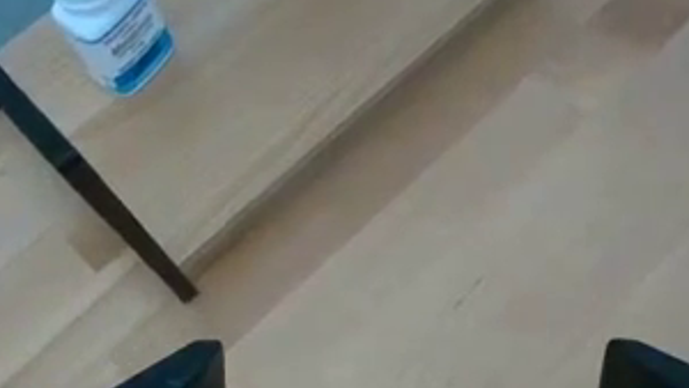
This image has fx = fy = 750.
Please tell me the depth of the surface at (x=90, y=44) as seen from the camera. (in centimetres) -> 41.2 centimetres
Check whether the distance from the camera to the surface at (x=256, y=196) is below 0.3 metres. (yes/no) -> no
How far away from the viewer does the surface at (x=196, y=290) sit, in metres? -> 0.444 metres
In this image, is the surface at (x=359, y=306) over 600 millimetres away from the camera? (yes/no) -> no
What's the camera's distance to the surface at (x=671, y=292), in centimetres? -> 42.8 centimetres
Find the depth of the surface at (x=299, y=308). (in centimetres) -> 44.1 centimetres
